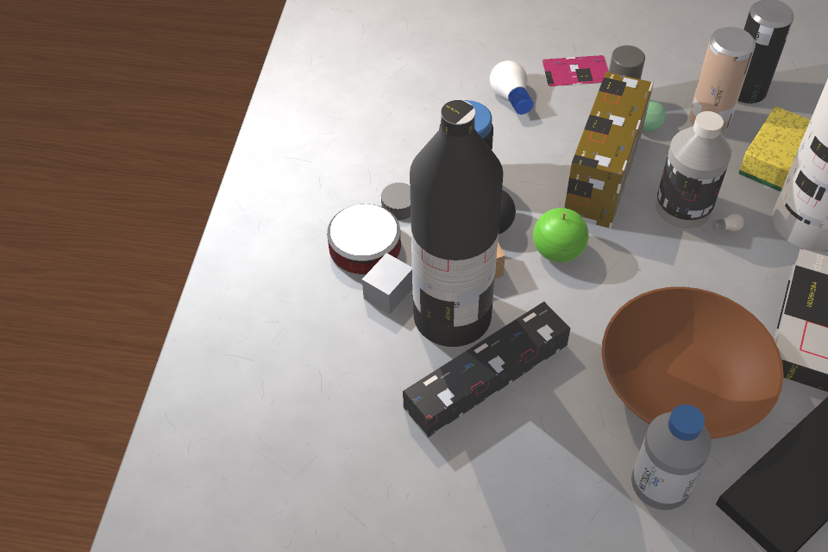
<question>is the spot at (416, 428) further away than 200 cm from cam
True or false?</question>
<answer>false</answer>
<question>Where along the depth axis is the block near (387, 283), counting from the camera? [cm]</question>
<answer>111</answer>
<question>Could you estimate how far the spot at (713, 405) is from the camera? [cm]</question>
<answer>105</answer>
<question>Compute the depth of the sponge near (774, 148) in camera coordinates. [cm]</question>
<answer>122</answer>
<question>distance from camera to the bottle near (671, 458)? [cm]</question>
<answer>91</answer>
